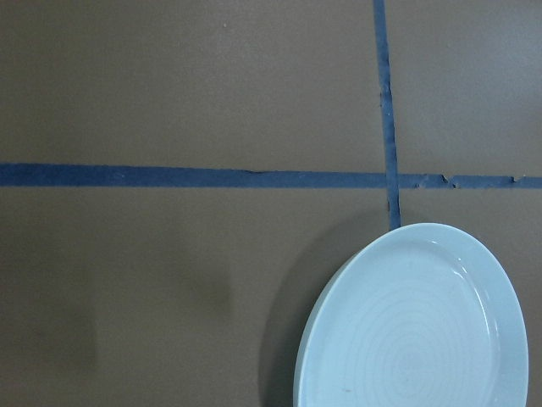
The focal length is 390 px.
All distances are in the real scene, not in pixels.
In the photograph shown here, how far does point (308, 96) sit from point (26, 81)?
0.467 feet

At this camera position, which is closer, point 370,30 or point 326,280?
point 326,280

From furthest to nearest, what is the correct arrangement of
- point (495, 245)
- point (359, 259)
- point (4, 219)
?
point (495, 245), point (359, 259), point (4, 219)

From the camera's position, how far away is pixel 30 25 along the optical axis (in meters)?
0.170

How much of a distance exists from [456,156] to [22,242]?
0.889ft

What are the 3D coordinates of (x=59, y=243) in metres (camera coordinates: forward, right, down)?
(0.169, -0.091, 0.016)

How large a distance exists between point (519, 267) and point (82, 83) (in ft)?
1.070

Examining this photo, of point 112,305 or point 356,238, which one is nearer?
point 112,305

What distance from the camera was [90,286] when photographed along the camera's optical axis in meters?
0.173

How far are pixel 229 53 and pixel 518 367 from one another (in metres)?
0.286

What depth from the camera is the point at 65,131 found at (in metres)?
0.174

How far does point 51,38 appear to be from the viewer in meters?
0.174

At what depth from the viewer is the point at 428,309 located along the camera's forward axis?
0.847 feet

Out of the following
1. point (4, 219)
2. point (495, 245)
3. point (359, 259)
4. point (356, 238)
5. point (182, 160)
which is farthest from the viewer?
point (495, 245)

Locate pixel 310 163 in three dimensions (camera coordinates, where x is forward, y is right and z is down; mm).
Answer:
(229, 23, -25)

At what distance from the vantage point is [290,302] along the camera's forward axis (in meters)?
0.217

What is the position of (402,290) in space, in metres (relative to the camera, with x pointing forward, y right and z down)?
(0.249, 0.083, 0.053)

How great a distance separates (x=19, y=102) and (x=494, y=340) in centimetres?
32.3

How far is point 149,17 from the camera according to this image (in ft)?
0.636

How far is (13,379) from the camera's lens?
15.8cm

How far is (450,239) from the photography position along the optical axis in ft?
0.839

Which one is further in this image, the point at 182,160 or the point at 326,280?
the point at 326,280

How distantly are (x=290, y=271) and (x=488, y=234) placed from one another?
0.170m
